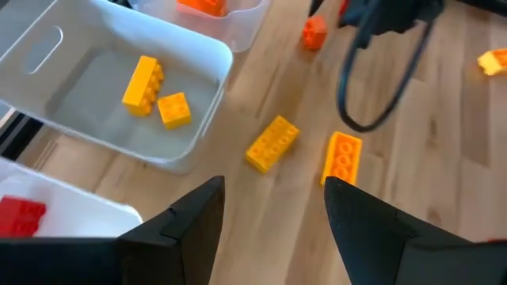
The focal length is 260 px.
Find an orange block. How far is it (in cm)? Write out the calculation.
Position in the image: (341, 157)
Endpoints: (325, 157), (359, 164)
Span in the image = sqrt((359 - 325)^2 + (164 - 157)^2) = 35 px
Actual span: about 4.0 cm
Distance from the camera = focal length * actual span / span in the image = 260 * 4.0 / 35 = 29.7 cm
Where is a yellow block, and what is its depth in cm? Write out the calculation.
Position in the image: (272, 142)
Endpoints: (253, 165), (290, 123)
Span in the image = sqrt((290 - 253)^2 + (165 - 123)^2) = 56 px
Actual span: about 6.6 cm
Distance from the camera = focal length * actual span / span in the image = 260 * 6.6 / 56 = 30.6 cm
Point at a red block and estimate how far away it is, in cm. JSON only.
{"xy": [19, 215], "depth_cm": 23.1}
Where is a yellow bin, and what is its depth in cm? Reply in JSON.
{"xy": [47, 75], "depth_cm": 27.5}
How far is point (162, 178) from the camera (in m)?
0.286
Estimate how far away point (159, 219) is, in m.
0.067
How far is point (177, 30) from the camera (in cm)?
26.7
